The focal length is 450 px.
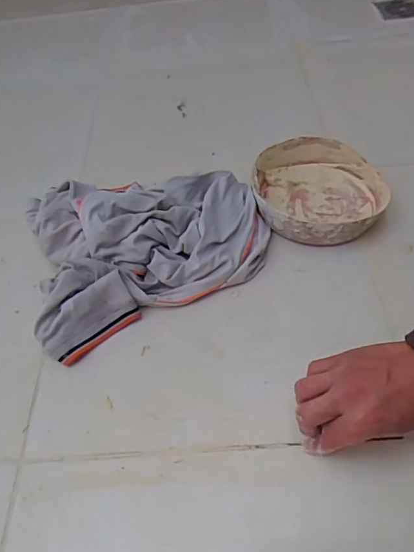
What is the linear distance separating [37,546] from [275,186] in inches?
20.50

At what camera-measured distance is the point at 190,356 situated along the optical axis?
0.514 m

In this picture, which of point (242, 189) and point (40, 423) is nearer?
point (40, 423)

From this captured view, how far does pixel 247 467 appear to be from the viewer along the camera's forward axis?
0.437m

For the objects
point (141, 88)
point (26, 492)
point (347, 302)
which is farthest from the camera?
point (141, 88)

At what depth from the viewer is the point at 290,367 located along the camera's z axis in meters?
0.498

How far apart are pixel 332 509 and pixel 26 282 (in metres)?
0.460

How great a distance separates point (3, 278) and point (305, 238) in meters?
0.414

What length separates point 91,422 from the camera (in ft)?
1.562

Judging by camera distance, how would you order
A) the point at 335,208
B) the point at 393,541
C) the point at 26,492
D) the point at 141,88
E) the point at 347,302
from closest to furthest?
the point at 393,541 < the point at 26,492 < the point at 347,302 < the point at 335,208 < the point at 141,88

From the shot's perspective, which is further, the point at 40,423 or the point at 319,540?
the point at 40,423

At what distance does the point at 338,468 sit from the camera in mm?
426

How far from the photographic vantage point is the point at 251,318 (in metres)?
0.539

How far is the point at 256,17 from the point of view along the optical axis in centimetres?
102.3

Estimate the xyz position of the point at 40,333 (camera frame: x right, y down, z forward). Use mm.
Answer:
(-190, 65, 515)

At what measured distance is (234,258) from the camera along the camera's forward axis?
0.562 metres

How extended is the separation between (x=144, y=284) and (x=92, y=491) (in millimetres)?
231

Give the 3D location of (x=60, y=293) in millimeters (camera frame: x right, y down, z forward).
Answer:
(-170, 20, 520)

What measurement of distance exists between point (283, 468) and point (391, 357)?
149 millimetres

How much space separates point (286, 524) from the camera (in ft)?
1.336

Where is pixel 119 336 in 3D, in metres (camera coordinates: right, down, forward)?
(-0.104, 0.072, 0.534)

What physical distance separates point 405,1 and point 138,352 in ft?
3.415

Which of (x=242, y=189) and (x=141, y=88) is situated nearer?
(x=242, y=189)
